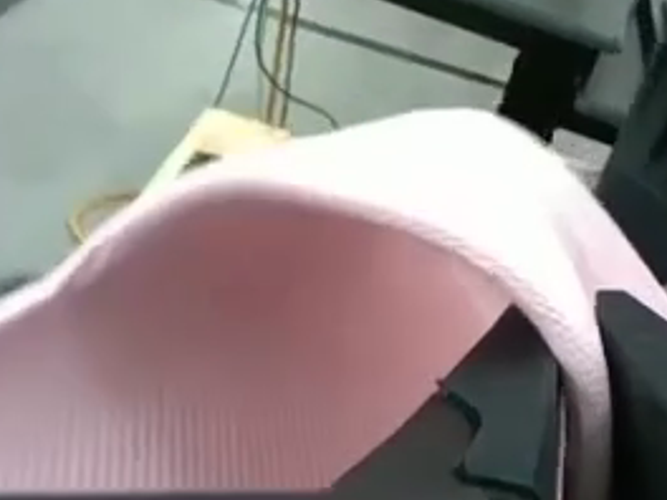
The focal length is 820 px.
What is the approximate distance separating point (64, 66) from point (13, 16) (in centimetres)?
29.6

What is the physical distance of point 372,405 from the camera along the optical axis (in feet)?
0.48

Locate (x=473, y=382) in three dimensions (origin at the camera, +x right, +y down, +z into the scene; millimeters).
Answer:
(13, 12, 77)

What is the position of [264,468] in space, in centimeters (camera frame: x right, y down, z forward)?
(-1.1, 3.7, 14.9)

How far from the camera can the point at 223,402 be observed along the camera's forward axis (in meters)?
0.15

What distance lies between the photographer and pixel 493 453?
0.208 feet

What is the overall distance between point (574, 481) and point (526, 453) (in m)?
0.02

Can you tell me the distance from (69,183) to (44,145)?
15.9 centimetres

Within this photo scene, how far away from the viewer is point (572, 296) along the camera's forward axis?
8.8 centimetres

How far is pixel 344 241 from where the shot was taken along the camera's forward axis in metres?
0.14

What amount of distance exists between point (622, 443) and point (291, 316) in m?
0.08

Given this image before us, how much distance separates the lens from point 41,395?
14.7 centimetres

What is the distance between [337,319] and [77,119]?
2253 mm

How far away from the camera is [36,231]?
194.1 cm

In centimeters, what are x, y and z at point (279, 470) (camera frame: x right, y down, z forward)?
(-0.8, 3.8, 14.9)

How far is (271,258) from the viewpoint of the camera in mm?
144

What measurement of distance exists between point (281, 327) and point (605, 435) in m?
0.07

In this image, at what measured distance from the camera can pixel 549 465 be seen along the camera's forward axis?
6.5 centimetres
